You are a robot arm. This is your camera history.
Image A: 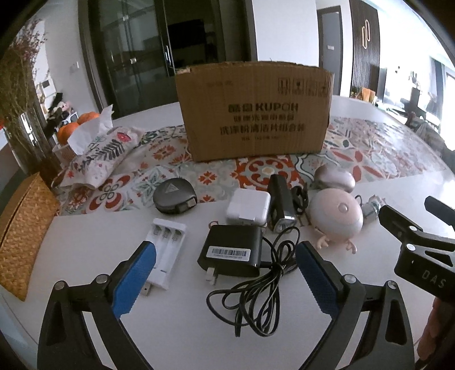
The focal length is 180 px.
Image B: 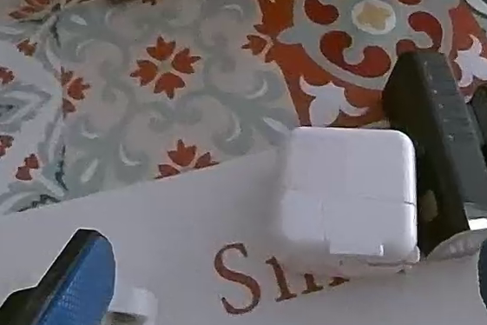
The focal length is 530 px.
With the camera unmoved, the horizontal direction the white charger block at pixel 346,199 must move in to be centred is left.
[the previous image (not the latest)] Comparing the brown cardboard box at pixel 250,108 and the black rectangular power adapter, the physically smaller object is the black rectangular power adapter.
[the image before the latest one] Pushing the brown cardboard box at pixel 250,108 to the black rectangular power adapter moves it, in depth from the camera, closer
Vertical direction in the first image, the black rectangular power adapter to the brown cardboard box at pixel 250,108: up.
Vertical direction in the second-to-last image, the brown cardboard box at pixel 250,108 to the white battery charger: down.
